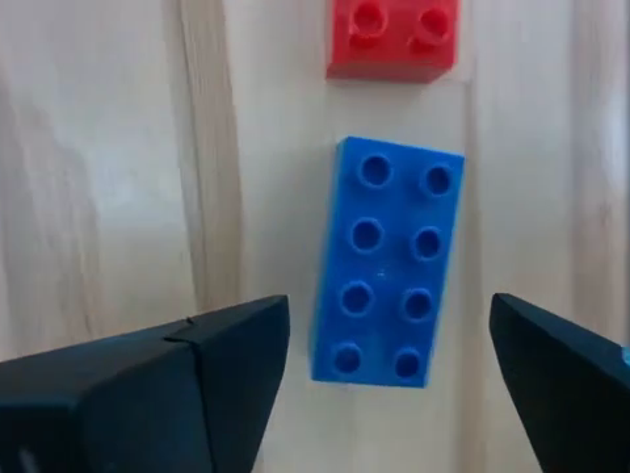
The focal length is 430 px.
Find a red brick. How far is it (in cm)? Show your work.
Position in the image: (395, 37)
Edge pixels: (330, 42), (457, 42)
Apparent size = 457 − 330 = 127 px
Actual size ≈ 3.1 cm
Depth = focal length × actual size ÷ apparent size = 430 × 3.1 ÷ 127 = 10.5 cm
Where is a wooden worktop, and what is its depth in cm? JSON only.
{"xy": [72, 171], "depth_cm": 11.0}
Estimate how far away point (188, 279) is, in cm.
11.9
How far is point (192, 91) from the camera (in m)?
0.11
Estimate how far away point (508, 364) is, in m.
0.10
